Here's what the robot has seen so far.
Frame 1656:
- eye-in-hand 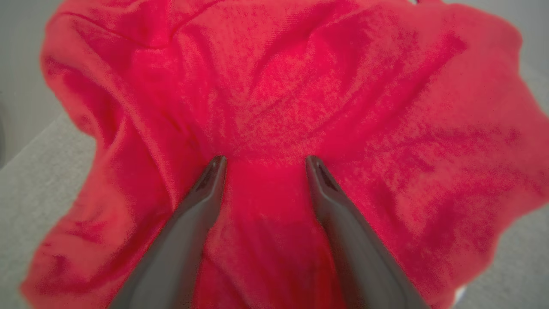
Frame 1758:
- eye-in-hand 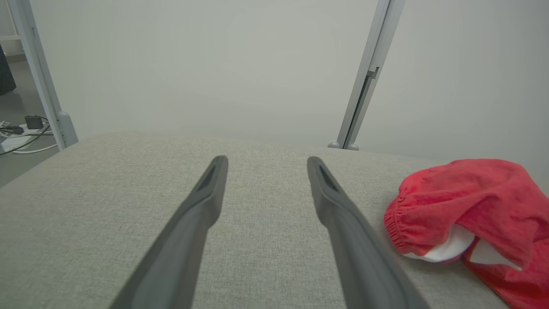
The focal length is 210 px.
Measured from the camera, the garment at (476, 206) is 16.8 centimetres away.
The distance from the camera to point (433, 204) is 19.4 centimetres.
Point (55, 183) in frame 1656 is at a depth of 11.2 centimetres.
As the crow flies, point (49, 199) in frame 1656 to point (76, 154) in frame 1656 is 2.8 centimetres.
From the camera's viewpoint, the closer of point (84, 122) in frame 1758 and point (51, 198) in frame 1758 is point (51, 198) in frame 1758.
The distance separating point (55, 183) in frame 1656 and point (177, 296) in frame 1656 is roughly 11.4 centimetres.
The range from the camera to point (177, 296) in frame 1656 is 5.5 centimetres.
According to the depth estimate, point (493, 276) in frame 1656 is 9.1 centimetres from the camera.
